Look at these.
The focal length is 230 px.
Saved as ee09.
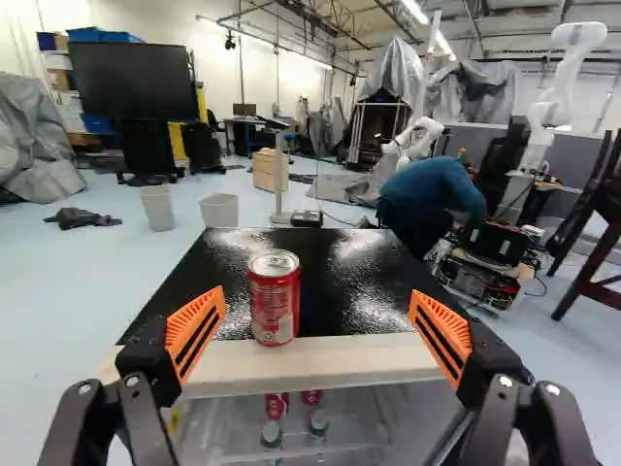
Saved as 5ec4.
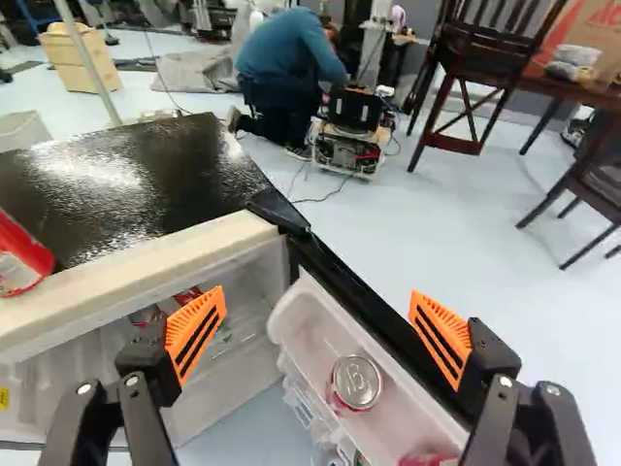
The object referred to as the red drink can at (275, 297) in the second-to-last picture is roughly 4.6 in long.
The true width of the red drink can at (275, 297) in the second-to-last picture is 2.2 in.
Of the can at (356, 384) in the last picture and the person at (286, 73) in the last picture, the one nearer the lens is the can.
